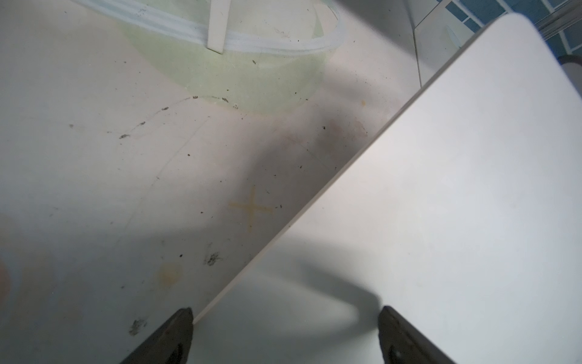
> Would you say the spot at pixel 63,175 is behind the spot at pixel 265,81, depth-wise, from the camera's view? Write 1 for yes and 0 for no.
0
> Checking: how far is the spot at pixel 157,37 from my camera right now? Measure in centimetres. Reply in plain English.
The spot at pixel 157,37 sits about 14 centimetres away.
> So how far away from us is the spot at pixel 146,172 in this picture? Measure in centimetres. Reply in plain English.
It's roughly 12 centimetres from the lens.
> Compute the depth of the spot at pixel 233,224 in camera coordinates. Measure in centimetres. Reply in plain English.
Roughly 14 centimetres from the viewpoint.
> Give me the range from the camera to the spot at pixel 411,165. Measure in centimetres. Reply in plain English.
Maybe 9 centimetres.
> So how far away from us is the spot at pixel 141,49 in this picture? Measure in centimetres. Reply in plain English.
About 14 centimetres from the camera.
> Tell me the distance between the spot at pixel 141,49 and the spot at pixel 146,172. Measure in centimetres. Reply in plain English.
About 8 centimetres, straight-line.
